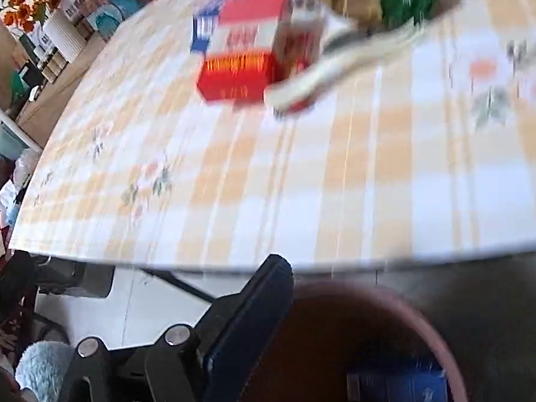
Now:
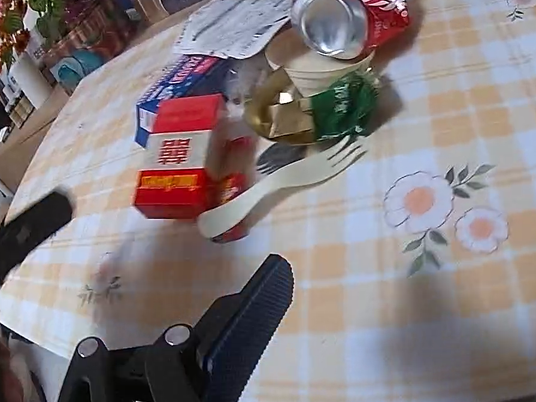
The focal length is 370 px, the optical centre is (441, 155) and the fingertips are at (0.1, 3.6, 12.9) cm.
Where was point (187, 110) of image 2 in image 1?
[253, 4]
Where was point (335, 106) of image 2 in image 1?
out of view
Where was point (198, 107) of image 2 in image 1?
[265, 1]
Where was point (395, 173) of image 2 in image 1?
[458, 49]
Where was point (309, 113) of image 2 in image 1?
[377, 0]
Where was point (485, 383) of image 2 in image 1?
out of view
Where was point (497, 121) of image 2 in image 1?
out of view
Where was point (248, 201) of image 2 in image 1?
[316, 73]
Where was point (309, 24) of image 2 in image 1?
out of view
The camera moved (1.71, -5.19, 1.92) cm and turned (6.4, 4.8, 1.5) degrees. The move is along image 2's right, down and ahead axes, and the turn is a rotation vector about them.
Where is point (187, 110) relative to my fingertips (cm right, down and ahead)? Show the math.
In image 1: (253, 4)
Lens distortion: too large to triangulate
Estimated depth: about 21.9 cm
Right of the camera: about -18.4 cm
Down from the camera: about -3.2 cm
From the fingertips = (right, down, depth) - fingertips = (-18.4, -3.2, 21.9) - (0.1, 3.6, 12.9) = (-18.5, -6.8, 9.0) cm
Between the fingers? no
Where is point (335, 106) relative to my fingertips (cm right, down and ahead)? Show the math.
In image 1: out of view, so can't triangulate
Estimated depth: about 22.9 cm
Right of the camera: about -6.8 cm
Down from the camera: about -3.1 cm
From the fingertips = (right, down, depth) - fingertips = (-6.8, -3.1, 22.9) - (0.1, 3.6, 12.9) = (-6.9, -6.7, 10.0) cm
Between the fingers? no
